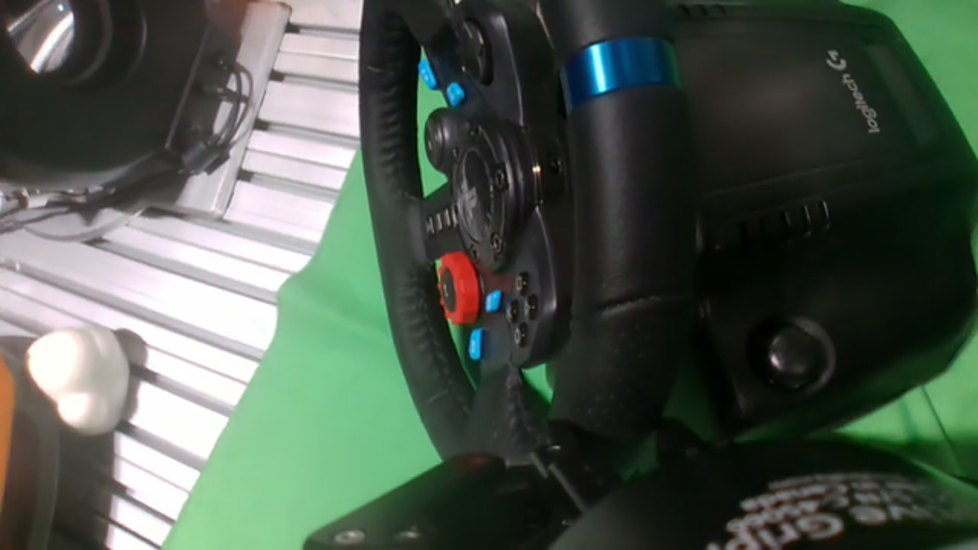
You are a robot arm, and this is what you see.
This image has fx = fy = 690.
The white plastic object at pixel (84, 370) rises 2.3 in from the table.
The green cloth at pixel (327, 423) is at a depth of 19.3 in.
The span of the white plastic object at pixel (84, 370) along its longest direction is 3.5 in.
